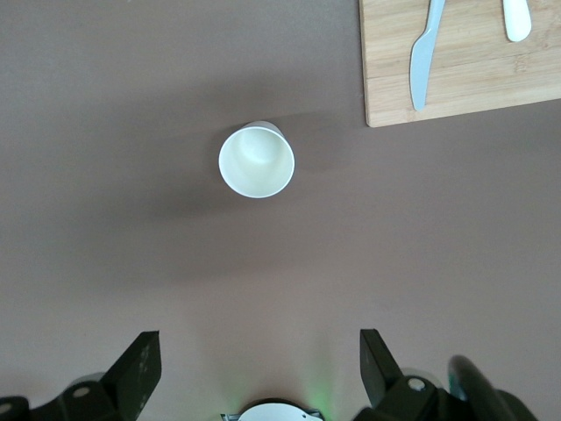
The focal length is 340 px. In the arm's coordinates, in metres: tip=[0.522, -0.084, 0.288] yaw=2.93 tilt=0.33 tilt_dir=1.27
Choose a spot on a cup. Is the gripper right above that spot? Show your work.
Cup: at (256, 158)
Going straight down, the gripper lands at: (276, 171)
Gap right in the image ≈ -0.025 m
Gap up in the image ≈ 0.004 m
Image right, in the arm's axes = (cos(yaw), sin(yaw)) = (cos(2.93), sin(2.93)) = (-0.978, 0.210)
Image up, in the arm's axes = (-sin(yaw), cos(yaw)) = (-0.210, -0.978)
Move = gap right · image right + gap up · image up = -0.025 · (-0.978, 0.210) + 0.004 · (-0.210, -0.978) = (0.024, -0.009) m
Goal = tip + move = (0.522, -0.084) + (0.024, -0.009) = (0.546, -0.093) m
Length of the move = √(0.024² + (-0.009)²) = 0.026 m
Lined up (within 0.02 m)? 0.026 ≥ 0.02, so no
